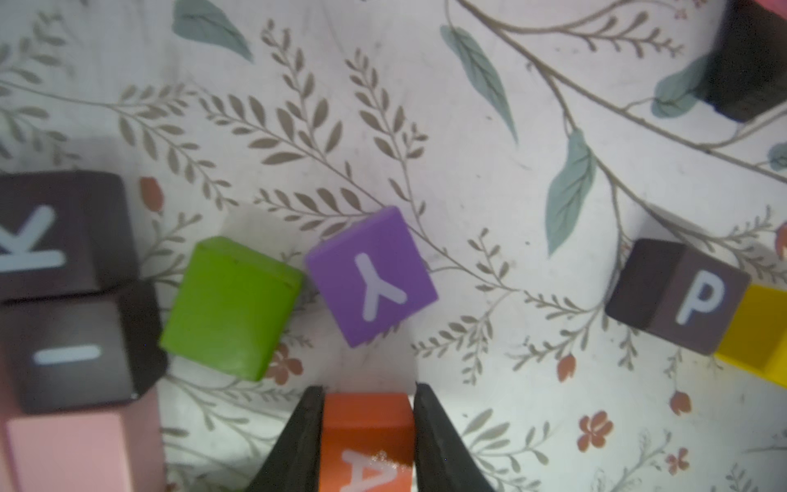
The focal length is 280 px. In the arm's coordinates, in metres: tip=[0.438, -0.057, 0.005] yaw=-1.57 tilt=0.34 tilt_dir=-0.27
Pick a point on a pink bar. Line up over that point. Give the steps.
Pink bar: at (94, 449)
Where the gripper would land: (374, 399)
Offset right in the image ~ -0.080 m
Offset up in the image ~ -0.002 m
Image right, in the arm's axes = (cos(yaw), sin(yaw)) = (cos(-1.57), sin(-1.57)) = (0.001, -1.000)
Image up, in the arm's axes = (-sin(yaw), cos(yaw)) = (1.000, 0.001)
Move = offset right * image right + offset up * image up = -0.080 * (0.001, -1.000) + (-0.002) * (1.000, 0.001) = (-0.002, 0.080) m
Goal = tip + move = (0.438, -0.057) + (-0.002, 0.080) = (0.436, 0.023) m
Distance to move = sqrt((-0.002)**2 + 0.080**2) = 0.080 m
Lined up before moving (within 0.02 m)? 0.080 >= 0.02, so no
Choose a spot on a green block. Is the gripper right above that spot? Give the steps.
Green block: at (239, 288)
Where the gripper would land: (374, 399)
Offset right in the image ~ -0.038 m
Offset up in the image ~ 0.041 m
Image right, in the arm's axes = (cos(yaw), sin(yaw)) = (cos(-1.57), sin(-1.57)) = (0.001, -1.000)
Image up, in the arm's axes = (-sin(yaw), cos(yaw)) = (1.000, 0.001)
Move = offset right * image right + offset up * image up = -0.038 * (0.001, -1.000) + 0.041 * (1.000, 0.001) = (0.041, 0.038) m
Goal = tip + move = (0.438, -0.057) + (0.041, 0.038) = (0.479, -0.019) m
Distance to move = sqrt(0.041**2 + 0.038**2) = 0.056 m
Lined up (within 0.02 m)? 0.056 >= 0.02, so no
